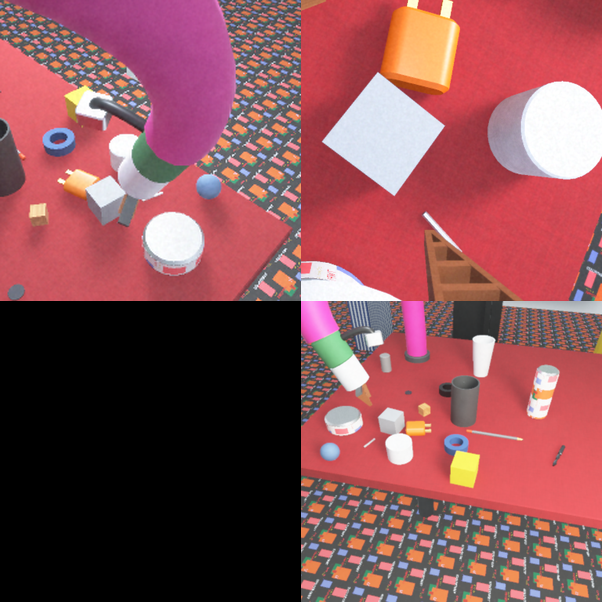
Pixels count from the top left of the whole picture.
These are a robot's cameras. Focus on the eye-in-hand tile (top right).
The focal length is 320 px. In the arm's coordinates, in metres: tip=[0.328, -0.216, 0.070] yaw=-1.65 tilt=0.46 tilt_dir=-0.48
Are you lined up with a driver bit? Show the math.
Driver bit: at (438, 228)
Where the gripper would land: (347, 205)
Offset right in the picture ≈ 0.056 m
Offset up in the picture ≈ -0.016 m
Picture right, in the arm's axes = (cos(yaw), sin(yaw)) = (cos(-1.65), sin(-1.65)) = (-0.079, -0.997)
Picture up, in the arm's axes = (-sin(yaw), cos(yaw)) = (0.997, -0.079)
Move = offset right × picture right + offset up × picture up = 0.056 × (-0.079, -0.997) + (-0.016) × (0.997, -0.079) = (-0.020, -0.055) m
New position = tip + move = (0.328, -0.216) + (-0.020, -0.055) = (0.308, -0.271) m
Distance to move = √((-0.020)² + (-0.055)²) = 0.059 m
Lined up (within 0.02 m)? 0.059 ≥ 0.02, so no
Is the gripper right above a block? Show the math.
Block: at (384, 134)
Where the gripper would land: (347, 205)
Offset right in the picture ≈ 0.017 m
Offset up in the picture ≈ 0.041 m
Picture right, in the arm's axes = (cos(yaw), sin(yaw)) = (cos(-1.65), sin(-1.65)) = (-0.079, -0.997)
Picture up, in the arm's axes = (-sin(yaw), cos(yaw)) = (0.997, -0.079)
Move = offset right × picture right + offset up × picture up = 0.017 × (-0.079, -0.997) + 0.041 × (0.997, -0.079) = (0.040, -0.020) m
New position = tip + move = (0.328, -0.216) + (0.040, -0.020) = (0.368, -0.236) m
Distance to move = √(0.040² + (-0.020)²) = 0.045 m
Lined up (within 0.02 m)? 0.045 ≥ 0.02, so no
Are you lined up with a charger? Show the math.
Charger: at (421, 47)
Where the gripper would land: (347, 205)
Offset right in the picture ≈ 0.042 m
Offset up in the picture ≈ 0.094 m
Picture right, in the arm's axes = (cos(yaw), sin(yaw)) = (cos(-1.65), sin(-1.65)) = (-0.079, -0.997)
Picture up, in the arm's axes = (-sin(yaw), cos(yaw)) = (0.997, -0.079)
Move = offset right × picture right + offset up × picture up = 0.042 × (-0.079, -0.997) + 0.094 × (0.997, -0.079) = (0.090, -0.049) m
New position = tip + move = (0.328, -0.216) + (0.090, -0.049) = (0.418, -0.265) m
Distance to move = √(0.090² + (-0.049)²) = 0.102 m
Lined up (within 0.02 m)? 0.102 ≥ 0.02, so no
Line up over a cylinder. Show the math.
Cylinder: at (548, 131)
Where the gripper would land: (347, 205)
Offset right in the picture ≈ 0.109 m
Offset up in the picture ≈ 0.043 m
Picture right, in the arm's axes = (cos(yaw), sin(yaw)) = (cos(-1.65), sin(-1.65)) = (-0.079, -0.997)
Picture up, in the arm's axes = (-sin(yaw), cos(yaw)) = (0.997, -0.079)
Move = offset right × picture right + offset up × picture up = 0.109 × (-0.079, -0.997) + 0.043 × (0.997, -0.079) = (0.034, -0.112) m
New position = tip + move = (0.328, -0.216) + (0.034, -0.112) = (0.362, -0.328) m
Distance to move = √(0.034² + (-0.112)²) = 0.117 m
Lined up before moving (within 0.02 m)? 0.117 ≥ 0.02, so no
